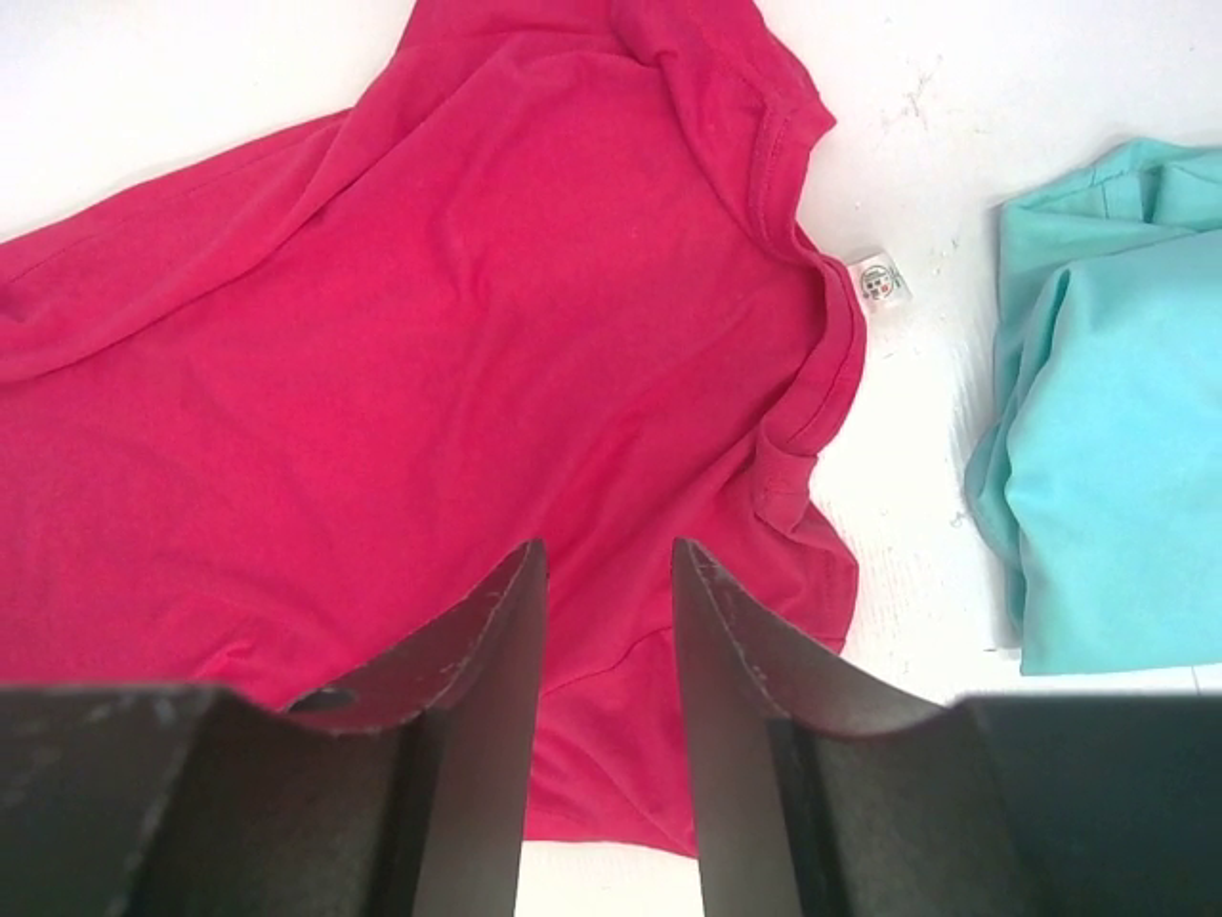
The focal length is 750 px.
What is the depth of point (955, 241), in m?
0.348
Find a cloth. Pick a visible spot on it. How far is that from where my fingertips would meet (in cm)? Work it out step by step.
Where the fingertips would meet: at (606, 556), depth ≈ 14.9 cm
Cloth: at (1096, 472), depth ≈ 30.5 cm
Ahead = object depth − fingertip depth = 30.5 − 14.9 = 15.6 cm
Right of the fingertips ≈ 20.1 cm
Down from the fingertips ≈ -1.6 cm
Straight-line distance = √(ahead² + right² + down²) = √(15.6² + 20.1² + (-1.6)²) = 25.5 cm
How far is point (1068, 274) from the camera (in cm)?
29.6
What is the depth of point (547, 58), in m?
0.352
